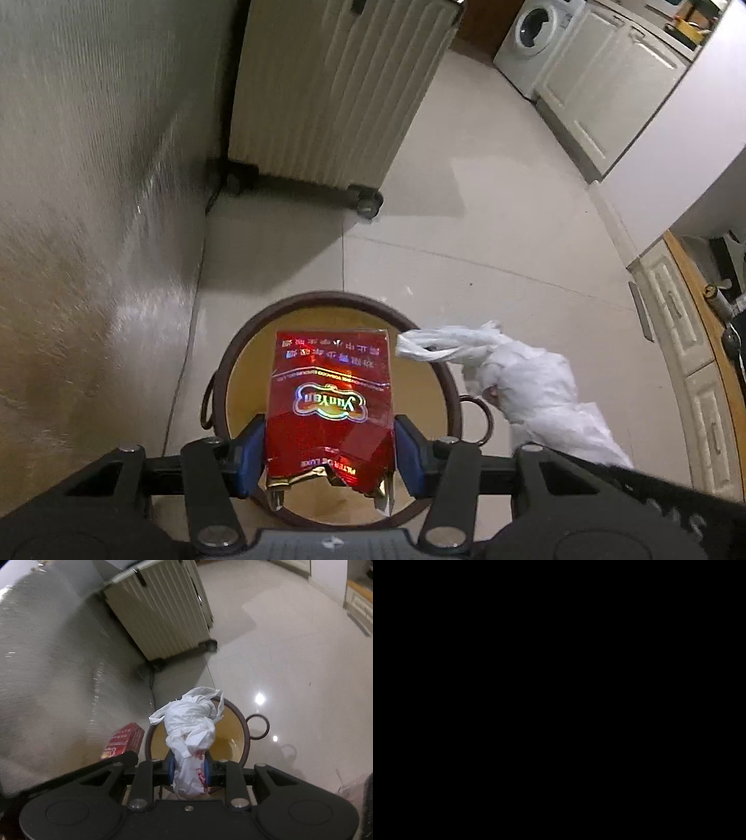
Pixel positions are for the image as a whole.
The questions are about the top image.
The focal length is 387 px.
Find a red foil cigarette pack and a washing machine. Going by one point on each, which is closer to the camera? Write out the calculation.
Red foil cigarette pack: pixel (330, 396), depth: about 14.7 cm
Washing machine: pixel (537, 33), depth: about 155.1 cm
Comparison: 14.7 < 155.1
Answer: red foil cigarette pack
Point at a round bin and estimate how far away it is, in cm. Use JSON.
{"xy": [249, 339], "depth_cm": 36.1}
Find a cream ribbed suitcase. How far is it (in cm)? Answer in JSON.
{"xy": [332, 75], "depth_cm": 55.6}
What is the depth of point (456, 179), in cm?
105.4
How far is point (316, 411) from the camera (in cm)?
14.2
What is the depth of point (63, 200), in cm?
14.8
